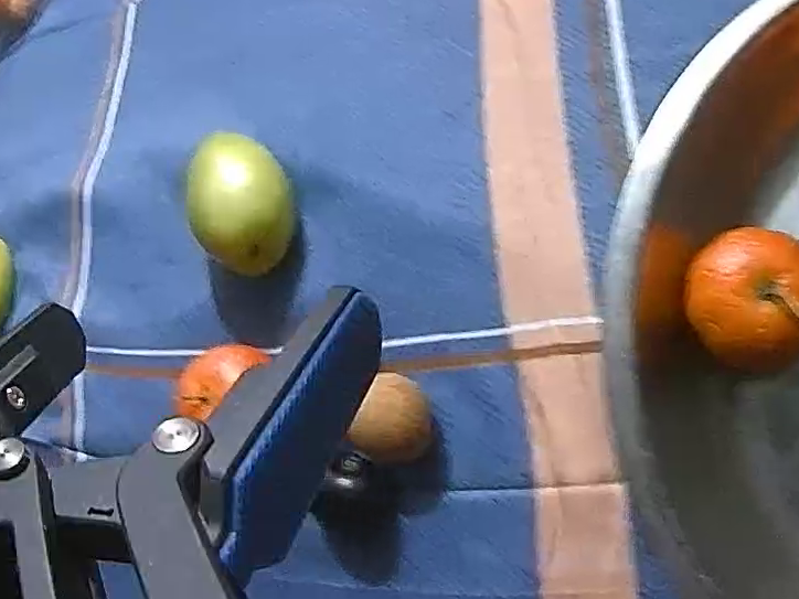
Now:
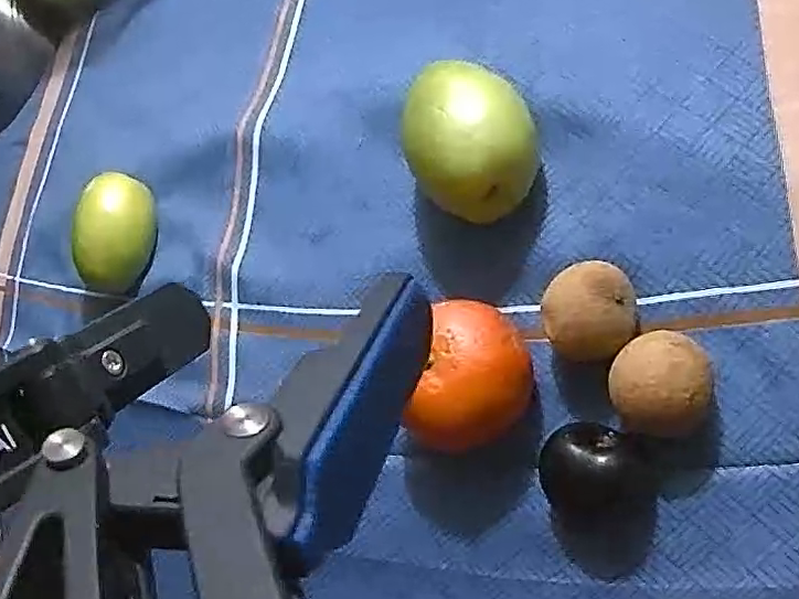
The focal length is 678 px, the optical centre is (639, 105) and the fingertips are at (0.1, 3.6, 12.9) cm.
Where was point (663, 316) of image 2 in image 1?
[397, 358]
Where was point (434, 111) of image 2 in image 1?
[206, 180]
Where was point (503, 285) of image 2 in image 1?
[272, 330]
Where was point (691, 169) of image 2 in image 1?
[417, 228]
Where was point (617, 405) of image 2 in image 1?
[351, 437]
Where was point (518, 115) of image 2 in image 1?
[272, 181]
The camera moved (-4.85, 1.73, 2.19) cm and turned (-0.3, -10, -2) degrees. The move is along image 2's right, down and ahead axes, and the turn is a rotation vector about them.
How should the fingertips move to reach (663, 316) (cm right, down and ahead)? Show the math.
In image 1: (397, 358)
Lens distortion: too large to triangulate
Estimated depth ≈ 17.1 cm
Right of the camera ≈ 0.6 cm
Down from the camera ≈ 5.5 cm
Offset = (right, down, depth) - fingertips = (0.6, 5.5, 17.1) - (0.1, 3.6, 12.9) = (0.5, 1.9, 4.2) cm
Between the fingers? no
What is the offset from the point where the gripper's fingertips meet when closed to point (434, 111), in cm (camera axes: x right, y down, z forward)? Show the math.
In image 1: (206, 180)
Lens distortion: too large to triangulate
Estimated depth ≈ 18.0 cm
Right of the camera ≈ -5.6 cm
Down from the camera ≈ 0.2 cm
Offset = (right, down, depth) - fingertips = (-5.6, 0.2, 18.0) - (0.1, 3.6, 12.9) = (-5.7, -3.4, 5.1) cm
Between the fingers? no
